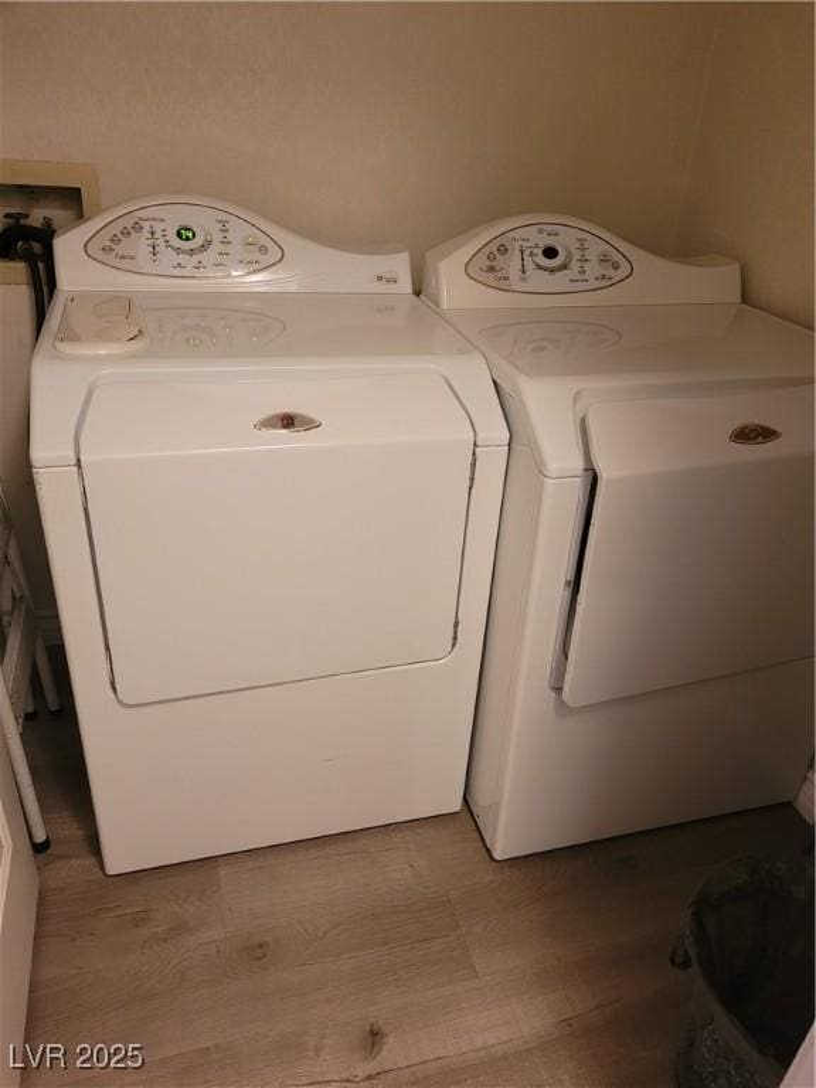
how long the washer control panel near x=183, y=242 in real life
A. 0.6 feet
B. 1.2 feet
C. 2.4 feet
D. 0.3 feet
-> B.
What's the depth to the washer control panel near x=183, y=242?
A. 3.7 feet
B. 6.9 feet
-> B.
